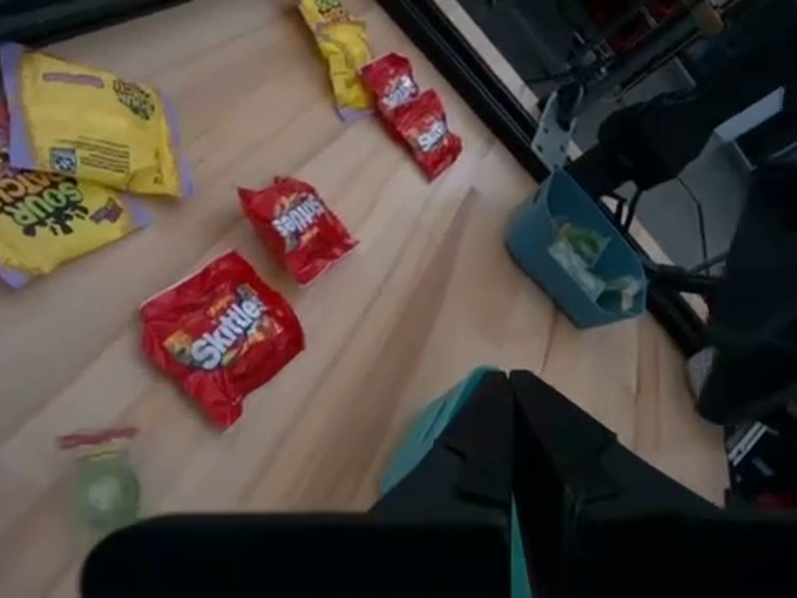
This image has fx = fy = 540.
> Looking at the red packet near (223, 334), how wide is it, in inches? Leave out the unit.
2.6
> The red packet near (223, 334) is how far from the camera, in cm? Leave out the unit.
26.4
